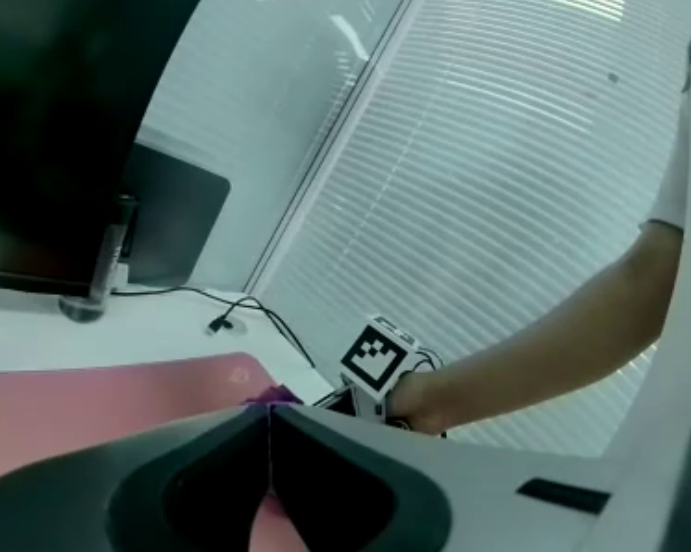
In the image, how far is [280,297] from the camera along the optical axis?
2.318ft

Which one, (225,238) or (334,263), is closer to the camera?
(225,238)

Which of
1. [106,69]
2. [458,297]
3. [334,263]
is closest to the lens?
[106,69]

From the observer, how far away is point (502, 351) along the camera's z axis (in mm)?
275

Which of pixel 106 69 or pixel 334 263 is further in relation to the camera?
pixel 334 263

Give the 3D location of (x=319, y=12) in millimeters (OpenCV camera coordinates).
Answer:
(-18, -520, 431)

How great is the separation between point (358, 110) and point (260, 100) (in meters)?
0.271

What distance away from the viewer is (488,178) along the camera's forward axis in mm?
514

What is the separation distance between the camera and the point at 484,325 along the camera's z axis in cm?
50.0

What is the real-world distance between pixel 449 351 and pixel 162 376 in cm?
48.5

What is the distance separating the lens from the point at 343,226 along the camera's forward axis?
645 mm

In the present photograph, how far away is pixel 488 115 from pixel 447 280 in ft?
1.108

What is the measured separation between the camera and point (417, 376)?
29.8cm

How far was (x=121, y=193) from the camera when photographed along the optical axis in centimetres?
25.2

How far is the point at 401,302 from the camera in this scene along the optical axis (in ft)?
1.884

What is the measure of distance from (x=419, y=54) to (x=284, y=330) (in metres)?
0.741

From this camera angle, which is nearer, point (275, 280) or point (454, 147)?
point (454, 147)

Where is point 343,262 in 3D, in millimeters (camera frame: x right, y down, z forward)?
(-3, -31, 639)

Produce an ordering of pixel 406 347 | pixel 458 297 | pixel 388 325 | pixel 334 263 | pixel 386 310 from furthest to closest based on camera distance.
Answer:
pixel 334 263 → pixel 386 310 → pixel 458 297 → pixel 388 325 → pixel 406 347

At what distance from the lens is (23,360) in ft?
0.572

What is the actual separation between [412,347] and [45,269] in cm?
37.2

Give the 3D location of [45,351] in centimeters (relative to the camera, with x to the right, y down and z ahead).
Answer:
(-34.9, 9.7, 20.7)

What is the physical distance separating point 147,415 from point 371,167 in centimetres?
62.5
